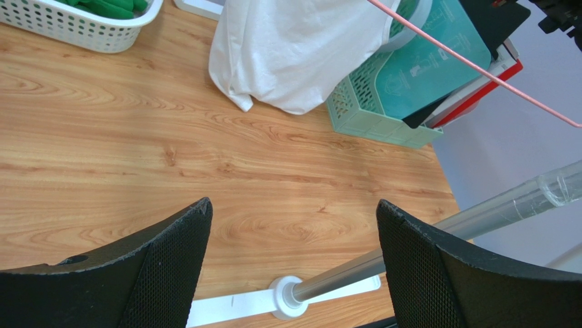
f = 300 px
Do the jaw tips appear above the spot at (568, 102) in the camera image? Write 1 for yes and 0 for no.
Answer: 0
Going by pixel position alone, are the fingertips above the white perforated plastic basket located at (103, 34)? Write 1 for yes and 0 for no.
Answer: 0
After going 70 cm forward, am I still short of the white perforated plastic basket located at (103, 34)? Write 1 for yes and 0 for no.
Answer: 0
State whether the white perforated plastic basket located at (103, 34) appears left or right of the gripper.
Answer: left
